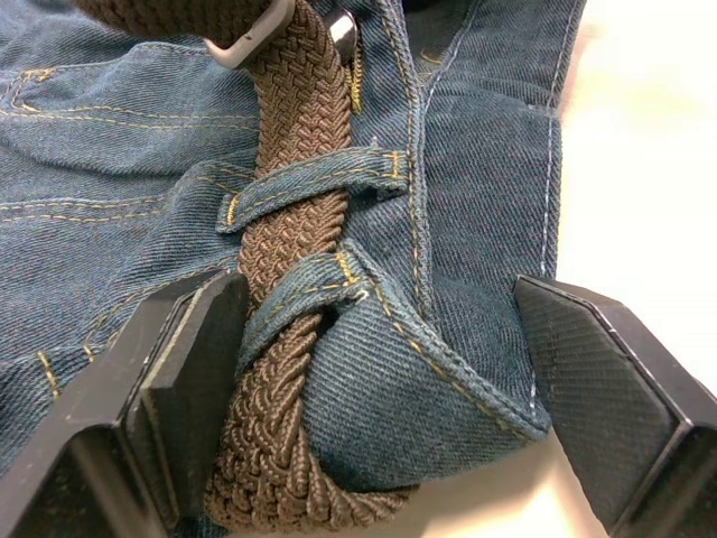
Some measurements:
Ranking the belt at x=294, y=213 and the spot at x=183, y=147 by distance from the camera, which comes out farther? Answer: It's the spot at x=183, y=147.
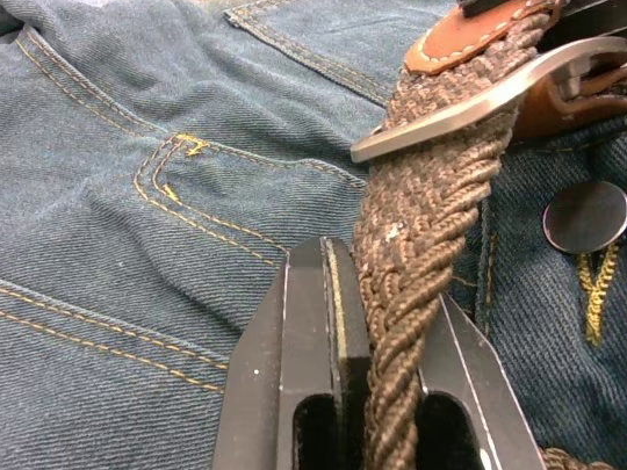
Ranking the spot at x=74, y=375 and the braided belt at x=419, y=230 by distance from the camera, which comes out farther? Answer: It's the spot at x=74, y=375.
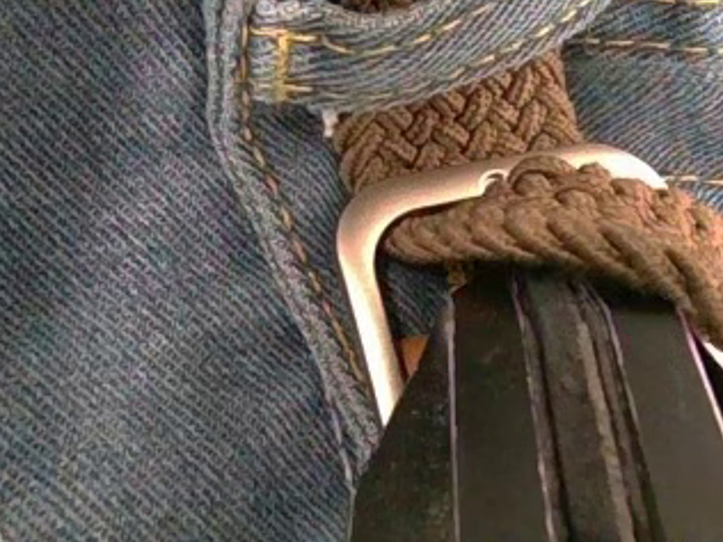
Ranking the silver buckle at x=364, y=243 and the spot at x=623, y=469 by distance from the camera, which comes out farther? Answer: It's the silver buckle at x=364, y=243.
